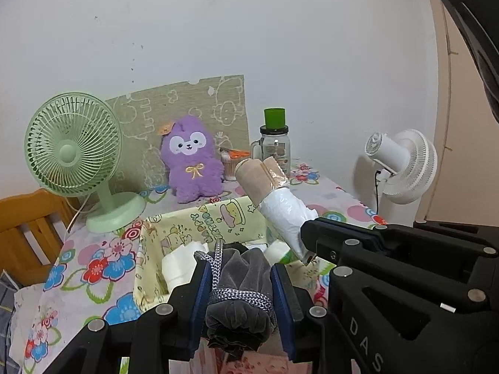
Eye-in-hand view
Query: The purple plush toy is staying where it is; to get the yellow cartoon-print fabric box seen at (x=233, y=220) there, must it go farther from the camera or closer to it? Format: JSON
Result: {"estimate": "farther"}
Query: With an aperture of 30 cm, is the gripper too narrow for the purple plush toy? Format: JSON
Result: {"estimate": false}
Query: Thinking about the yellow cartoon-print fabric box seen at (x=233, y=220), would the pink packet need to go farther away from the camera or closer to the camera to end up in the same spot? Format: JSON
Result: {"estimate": "farther"}
